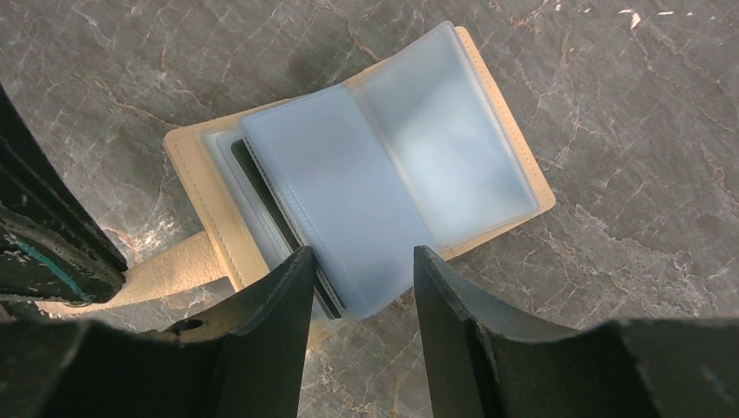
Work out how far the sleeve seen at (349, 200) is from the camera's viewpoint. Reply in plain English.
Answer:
It's about 16.0 centimeters away.
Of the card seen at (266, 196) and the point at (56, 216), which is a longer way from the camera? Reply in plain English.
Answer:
The card seen at (266, 196) is further.
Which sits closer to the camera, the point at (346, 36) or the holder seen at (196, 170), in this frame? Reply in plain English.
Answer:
The holder seen at (196, 170) sits closer.
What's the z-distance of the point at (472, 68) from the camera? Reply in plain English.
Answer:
Roughly 17.2 centimeters.
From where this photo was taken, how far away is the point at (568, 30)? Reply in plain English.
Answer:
Approximately 19.6 centimeters.
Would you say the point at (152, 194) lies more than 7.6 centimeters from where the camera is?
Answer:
yes
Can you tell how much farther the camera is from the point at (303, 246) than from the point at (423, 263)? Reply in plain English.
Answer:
Approximately 2.4 centimeters.
